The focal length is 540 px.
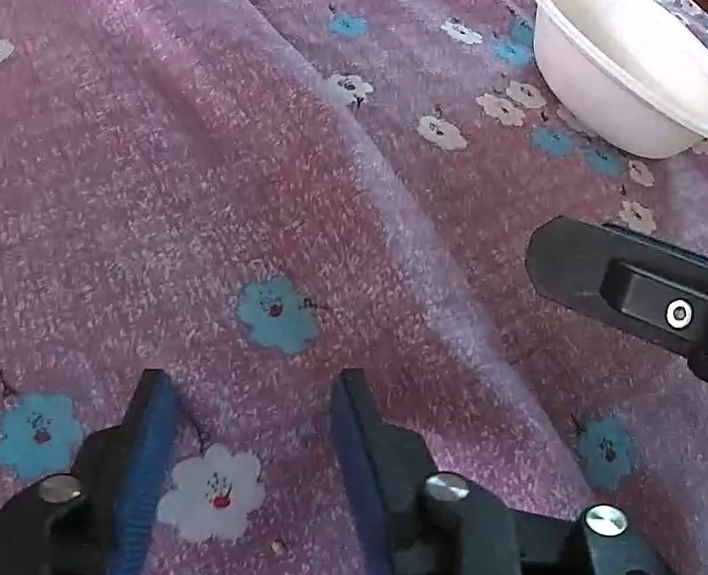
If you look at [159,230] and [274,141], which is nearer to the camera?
[159,230]

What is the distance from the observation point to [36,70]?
0.535 feet

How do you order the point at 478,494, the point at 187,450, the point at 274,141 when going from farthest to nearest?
the point at 274,141
the point at 187,450
the point at 478,494

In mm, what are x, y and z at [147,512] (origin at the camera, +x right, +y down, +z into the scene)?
(-34, 40, 83)

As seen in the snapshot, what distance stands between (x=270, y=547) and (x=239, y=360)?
0.048 m

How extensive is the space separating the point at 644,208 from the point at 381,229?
0.437 ft

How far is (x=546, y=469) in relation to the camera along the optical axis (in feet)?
0.437

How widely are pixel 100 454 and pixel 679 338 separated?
0.115m

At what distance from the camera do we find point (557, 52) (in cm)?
20.5

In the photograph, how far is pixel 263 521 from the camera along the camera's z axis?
0.116 meters

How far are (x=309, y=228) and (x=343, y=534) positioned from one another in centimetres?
8.7

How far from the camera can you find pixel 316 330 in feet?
0.471

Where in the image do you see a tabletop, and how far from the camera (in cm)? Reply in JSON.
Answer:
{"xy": [166, 141], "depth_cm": 16.1}

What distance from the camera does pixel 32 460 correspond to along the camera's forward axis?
10.6 centimetres

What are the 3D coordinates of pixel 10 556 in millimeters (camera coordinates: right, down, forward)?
(-44, 38, 56)

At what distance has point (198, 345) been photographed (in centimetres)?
13.3

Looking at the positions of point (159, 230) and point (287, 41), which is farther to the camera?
point (287, 41)

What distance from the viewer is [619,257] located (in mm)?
108
